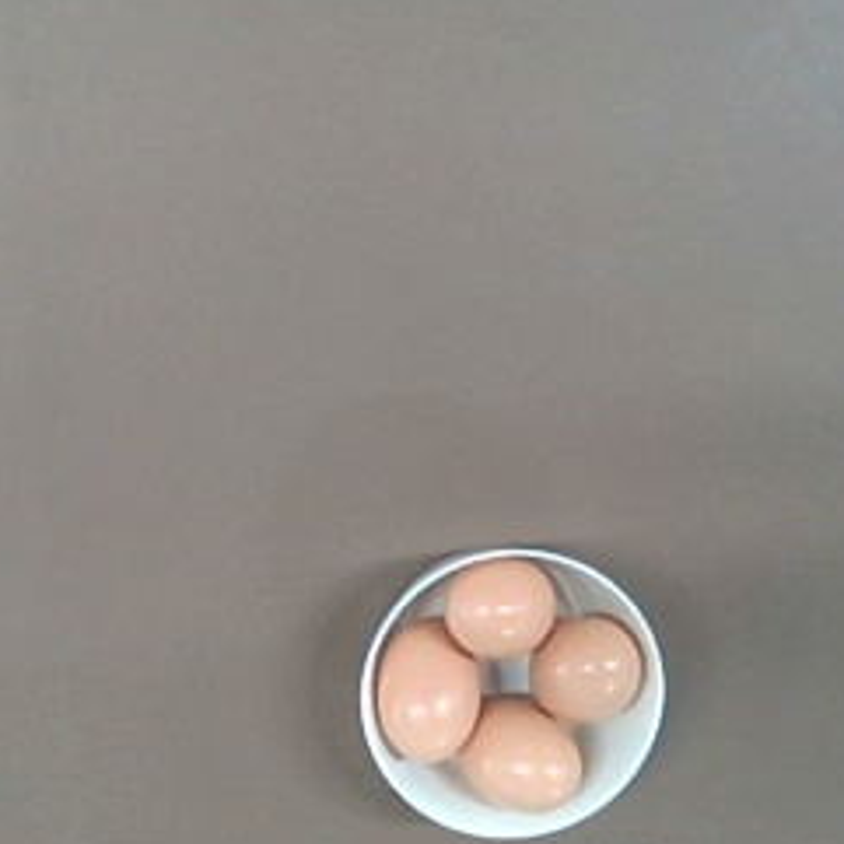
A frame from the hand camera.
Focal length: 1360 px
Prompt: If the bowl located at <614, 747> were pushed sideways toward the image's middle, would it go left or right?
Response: left

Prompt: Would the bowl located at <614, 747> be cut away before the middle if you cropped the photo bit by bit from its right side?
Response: yes

